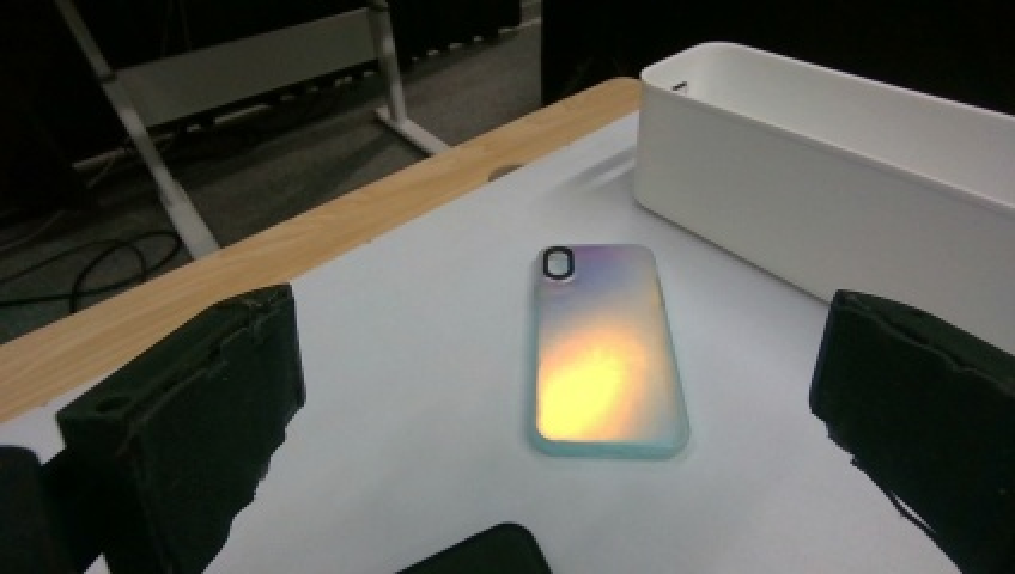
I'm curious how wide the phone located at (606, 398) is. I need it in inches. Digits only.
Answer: 2.9
